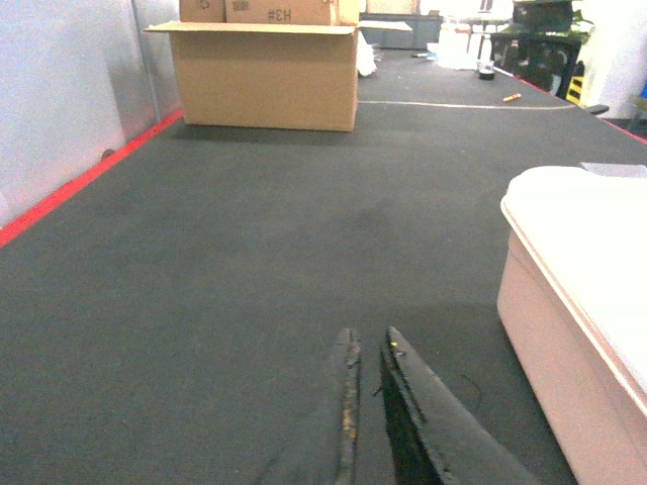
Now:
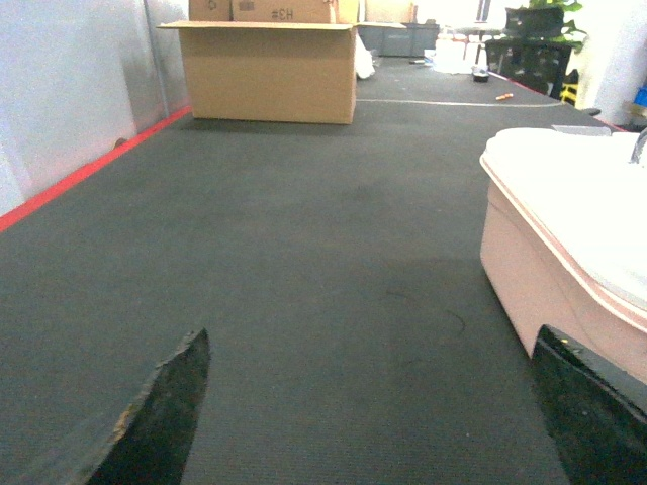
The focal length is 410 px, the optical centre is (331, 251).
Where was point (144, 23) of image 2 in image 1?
[131, 24]
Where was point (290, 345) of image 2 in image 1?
[286, 424]
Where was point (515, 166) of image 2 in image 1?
[546, 225]
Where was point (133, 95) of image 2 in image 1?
[121, 102]
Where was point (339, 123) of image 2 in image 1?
[339, 131]
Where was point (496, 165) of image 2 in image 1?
[521, 218]
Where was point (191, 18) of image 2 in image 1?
[182, 19]
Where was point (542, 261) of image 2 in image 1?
[582, 349]
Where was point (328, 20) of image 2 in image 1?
[328, 21]
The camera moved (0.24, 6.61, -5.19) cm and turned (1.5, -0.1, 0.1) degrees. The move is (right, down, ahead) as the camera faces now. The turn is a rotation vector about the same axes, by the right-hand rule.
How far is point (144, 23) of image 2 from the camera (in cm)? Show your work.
Match in image 1: (131, 24)
Lens distortion: small
Corrected for the turn = (131, 24) rotated by (-1.5, 0.1, -0.1) degrees = (134, 38)
Parallax in y = 38 - 23 = 15 px
Pixels from centre = 38 - 251 = -213 px
Depth = (focal length * move down - pixels from centre * move ahead) / parallax = (410 * 6.61 - (-213) * (-5.19)) / 15 = (2710.1 - 1105.47) / 15 = 1604.63 / 15 = 107.0 cm
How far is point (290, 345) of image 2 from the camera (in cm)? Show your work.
Match in image 1: (286, 424)
Lens distortion: small
Corrected for the turn = (286, 424) rotated by (-1.5, 0.1, -0.1) degrees = (287, 437)
Parallax in y = 437 - 345 = 92 px
Pixels from centre = 437 - 251 = 186 px
Depth = (focal length * move down - pixels from centre * move ahead) / parallax = (410 * 6.61 - 186 * (-5.19)) / 92 = (2710.1 - (-965.34)) / 92 = 3675.44 / 92 = 40.0 cm
